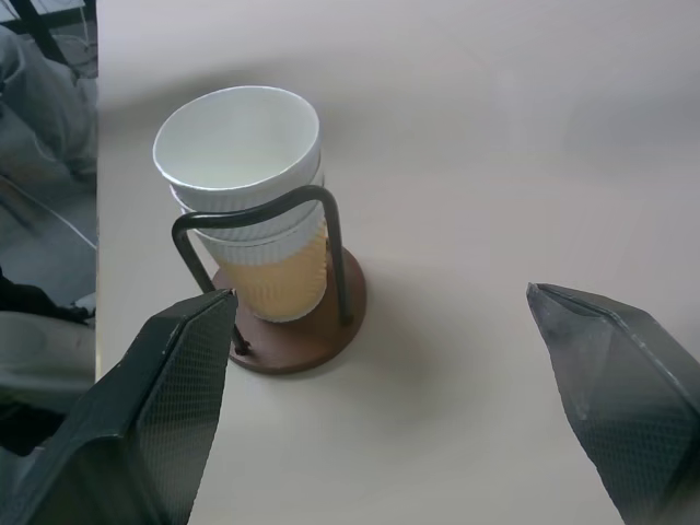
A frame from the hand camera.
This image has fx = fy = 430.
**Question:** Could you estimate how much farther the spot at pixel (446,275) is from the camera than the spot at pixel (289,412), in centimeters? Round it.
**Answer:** 5 centimeters.

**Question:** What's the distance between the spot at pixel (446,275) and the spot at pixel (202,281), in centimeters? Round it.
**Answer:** 16 centimeters.

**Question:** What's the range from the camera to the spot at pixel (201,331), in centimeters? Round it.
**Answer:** 8 centimeters.

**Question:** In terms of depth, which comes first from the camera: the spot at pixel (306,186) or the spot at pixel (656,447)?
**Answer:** The spot at pixel (656,447).

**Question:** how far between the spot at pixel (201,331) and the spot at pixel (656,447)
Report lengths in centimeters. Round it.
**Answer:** 8 centimeters.

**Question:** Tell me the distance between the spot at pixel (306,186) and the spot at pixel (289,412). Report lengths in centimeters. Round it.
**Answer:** 13 centimeters.

